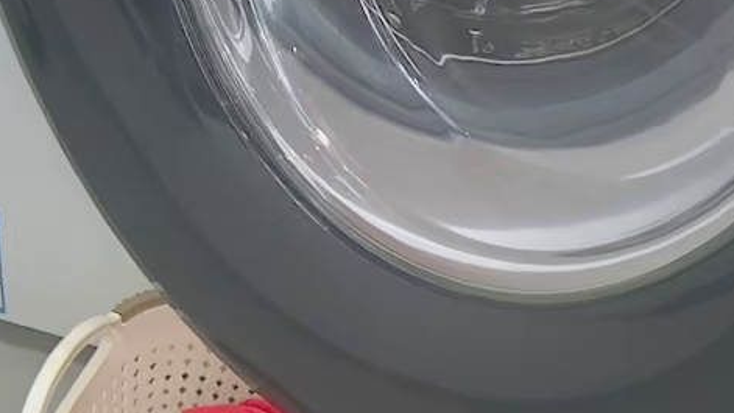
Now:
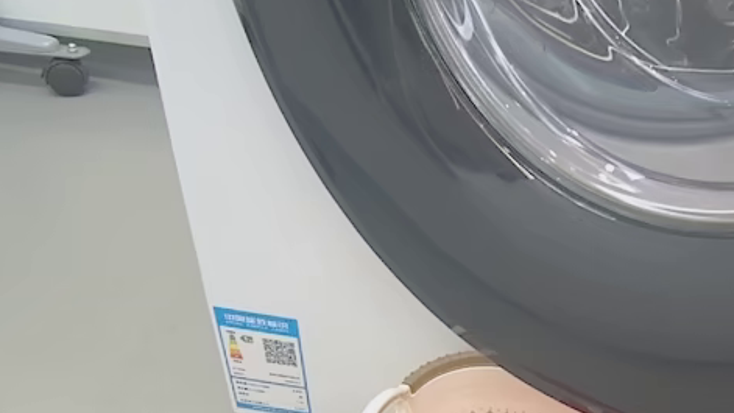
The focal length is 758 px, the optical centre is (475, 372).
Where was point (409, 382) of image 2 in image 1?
[120, 310]
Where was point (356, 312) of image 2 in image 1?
[69, 216]
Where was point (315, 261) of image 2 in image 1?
[25, 151]
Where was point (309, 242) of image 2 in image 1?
[20, 130]
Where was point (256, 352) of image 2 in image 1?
out of view
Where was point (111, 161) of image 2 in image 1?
out of view
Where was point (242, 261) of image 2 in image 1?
out of view
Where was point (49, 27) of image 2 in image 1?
out of view
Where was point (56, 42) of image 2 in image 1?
out of view
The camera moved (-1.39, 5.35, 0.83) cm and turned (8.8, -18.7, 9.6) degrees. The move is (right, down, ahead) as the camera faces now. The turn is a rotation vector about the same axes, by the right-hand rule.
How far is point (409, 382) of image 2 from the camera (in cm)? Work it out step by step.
Match in image 1: (120, 310)
Lens distortion: small
Corrected for the turn = (120, 310) rotated by (-8.8, 18.7, -9.6) degrees = (393, 463)
Shift in y = 463 - 382 = 81 px
Pixels from centre = 463 - 372 = 91 px
Depth = (focal length · move down - pixels from centre · move ahead) / shift = (758 · 5.35 - 91 · 0.83) / 81 = (4055.3 - 75.53) / 81 = 3979.77 / 81 = 49.1 cm
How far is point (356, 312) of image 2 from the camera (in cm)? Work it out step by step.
Match in image 1: (69, 216)
Lens distortion: small
Corrected for the turn = (69, 216) rotated by (-8.8, 18.7, -9.6) degrees = (343, 387)
Shift in y = 387 - 312 = 75 px
Pixels from centre = 387 - 372 = 15 px
Depth = (focal length · move down - pixels from centre · move ahead) / shift = (758 · 5.35 - 15 · 0.83) / 75 = (4055.3 - 12.45) / 75 = 4042.85 / 75 = 53.9 cm
